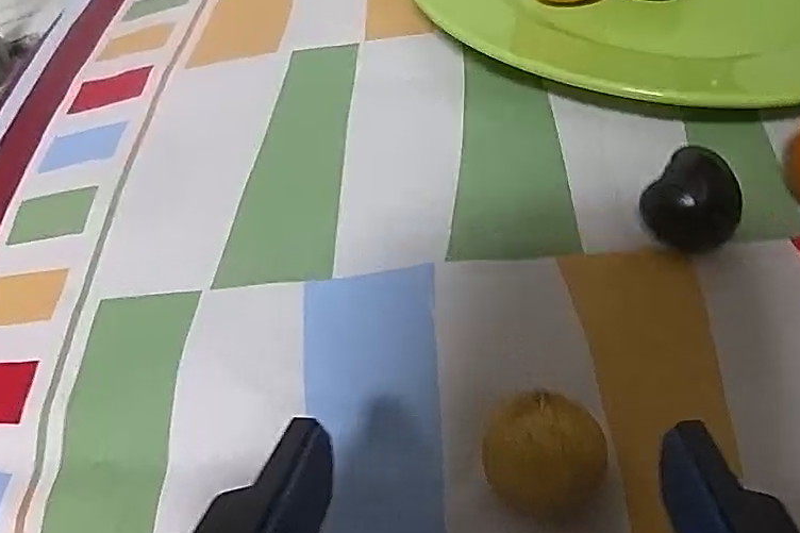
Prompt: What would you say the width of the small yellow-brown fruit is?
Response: roughly 0.026 m

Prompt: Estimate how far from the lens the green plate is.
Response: It's roughly 0.226 m from the lens.

